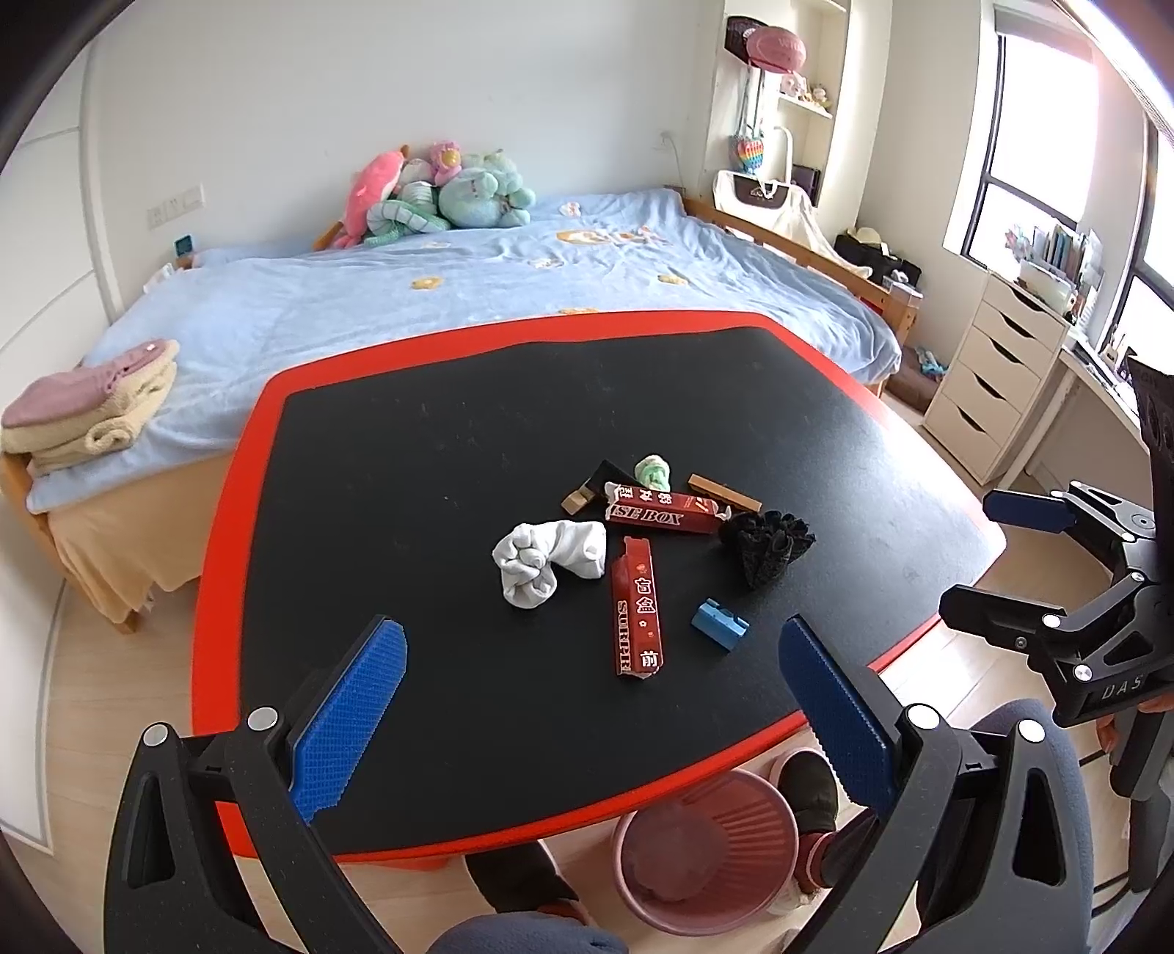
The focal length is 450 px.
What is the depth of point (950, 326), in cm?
152.5
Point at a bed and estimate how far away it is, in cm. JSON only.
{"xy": [441, 294], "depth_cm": 76.8}
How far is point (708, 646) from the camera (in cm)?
25.8
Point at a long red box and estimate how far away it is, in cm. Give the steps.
Pixel: (637, 617)
Edge pixels: (613, 608), (657, 606)
Size in pixels = sqrt((657 - 613)^2 + (608 - 606)^2) = 44 px
Physical size: about 2.7 cm
Depth = focal length * physical size / size in pixels = 450 * 2.7 / 44 = 27.6 cm
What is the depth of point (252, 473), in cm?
32.8
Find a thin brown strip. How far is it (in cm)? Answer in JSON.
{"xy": [725, 494], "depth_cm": 34.4}
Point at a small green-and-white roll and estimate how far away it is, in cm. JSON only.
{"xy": [655, 474], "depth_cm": 33.7}
